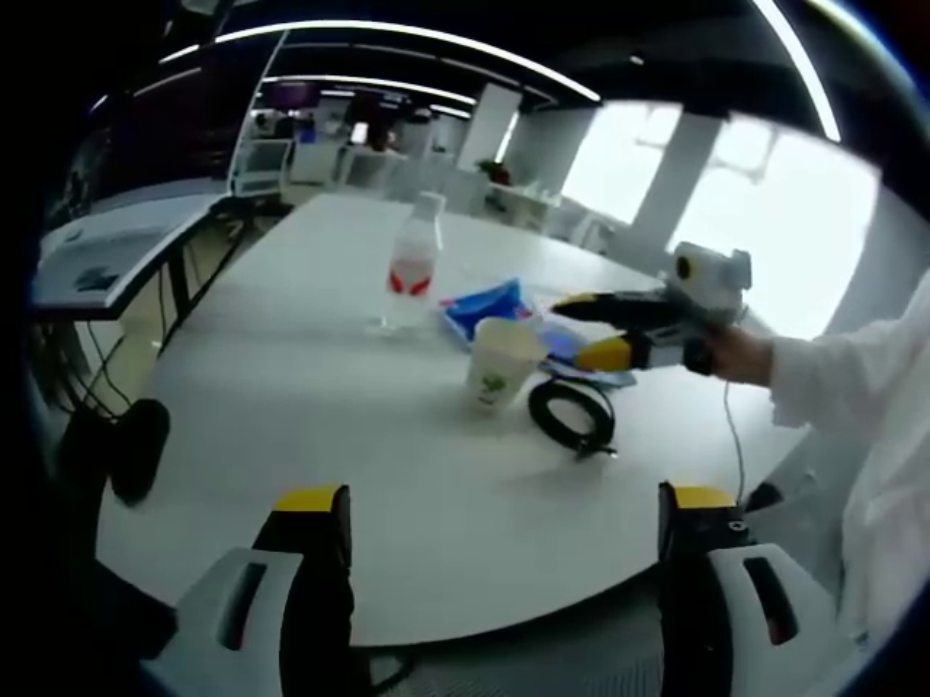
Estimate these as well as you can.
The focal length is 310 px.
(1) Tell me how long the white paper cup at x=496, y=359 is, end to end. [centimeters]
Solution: The real-world length of the white paper cup at x=496, y=359 comes to approximately 9.4 cm.
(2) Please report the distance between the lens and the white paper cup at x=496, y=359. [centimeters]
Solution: The white paper cup at x=496, y=359 appears at a camera distance of 28.3 cm.
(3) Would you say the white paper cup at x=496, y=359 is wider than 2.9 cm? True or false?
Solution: True
